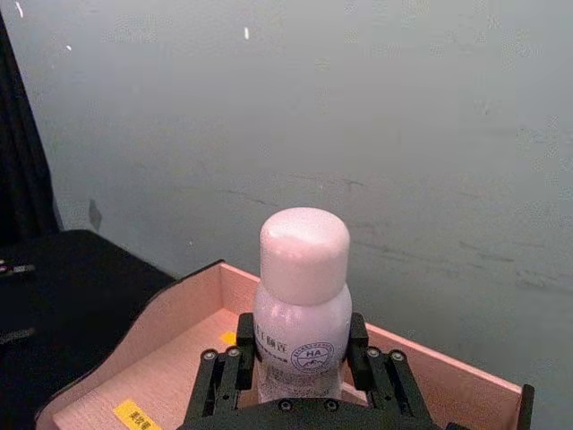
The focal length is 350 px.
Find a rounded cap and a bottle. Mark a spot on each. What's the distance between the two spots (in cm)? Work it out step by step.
Rounded cap: at (305, 241), depth ≈ 11.9 cm
Bottle: at (303, 304), depth ≈ 12.7 cm
Offset across the image ≈ 2.3 cm
Depth offset = 12.7 − 11.9 = 0.8 cm
Straight-line distance = √(offset across the image² + depth offset²) = √(2.3² + 0.8²) = 2.4 cm
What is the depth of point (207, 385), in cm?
12.3
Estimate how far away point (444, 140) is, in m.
0.275
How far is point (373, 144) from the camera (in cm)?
31.4
